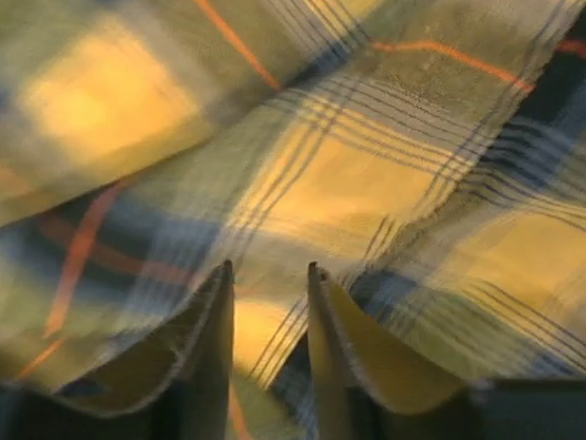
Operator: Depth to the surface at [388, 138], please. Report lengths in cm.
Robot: The camera is 17.3 centimetres from the surface at [388, 138].
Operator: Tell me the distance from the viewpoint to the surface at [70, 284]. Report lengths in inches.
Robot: Around 7.4 inches.
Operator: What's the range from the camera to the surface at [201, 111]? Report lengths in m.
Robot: I'd say 0.186 metres.
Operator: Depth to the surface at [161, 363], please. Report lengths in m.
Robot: Maybe 0.084 metres.
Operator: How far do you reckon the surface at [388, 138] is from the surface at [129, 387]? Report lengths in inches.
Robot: Around 4.8 inches, point to point.
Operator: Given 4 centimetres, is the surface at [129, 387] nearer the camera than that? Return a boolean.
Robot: false
